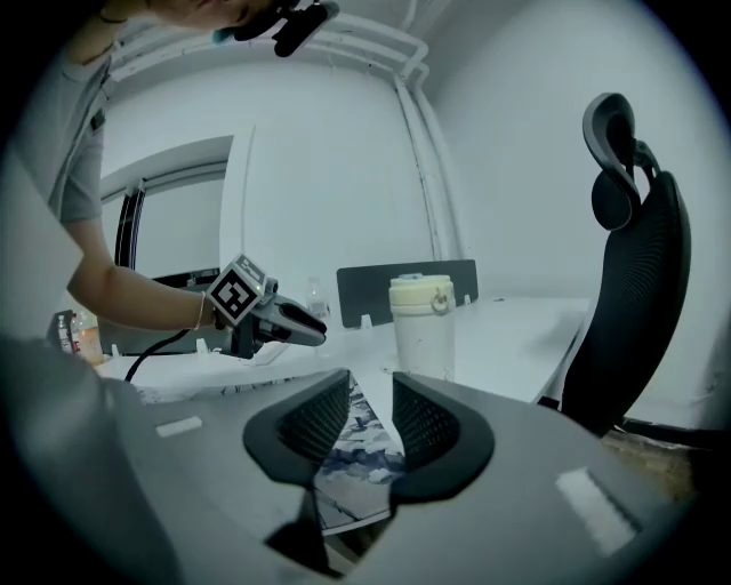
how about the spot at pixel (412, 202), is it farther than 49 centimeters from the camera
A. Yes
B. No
A.
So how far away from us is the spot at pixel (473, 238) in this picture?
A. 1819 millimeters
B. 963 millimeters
B.
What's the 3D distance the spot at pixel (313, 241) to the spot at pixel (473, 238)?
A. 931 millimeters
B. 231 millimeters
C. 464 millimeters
A.
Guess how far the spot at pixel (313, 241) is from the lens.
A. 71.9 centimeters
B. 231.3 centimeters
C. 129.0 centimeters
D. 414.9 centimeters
A.
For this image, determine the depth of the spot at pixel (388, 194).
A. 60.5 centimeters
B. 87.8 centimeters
B.
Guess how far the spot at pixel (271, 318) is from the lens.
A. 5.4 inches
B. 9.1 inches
B.
